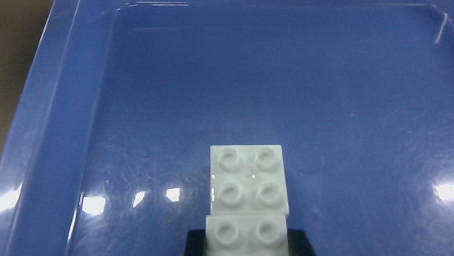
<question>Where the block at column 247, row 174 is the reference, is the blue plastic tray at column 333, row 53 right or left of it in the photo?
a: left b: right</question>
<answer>b</answer>
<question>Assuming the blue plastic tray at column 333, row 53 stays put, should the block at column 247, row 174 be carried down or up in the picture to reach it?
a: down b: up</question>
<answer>b</answer>
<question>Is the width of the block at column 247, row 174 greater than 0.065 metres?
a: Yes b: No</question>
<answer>b</answer>
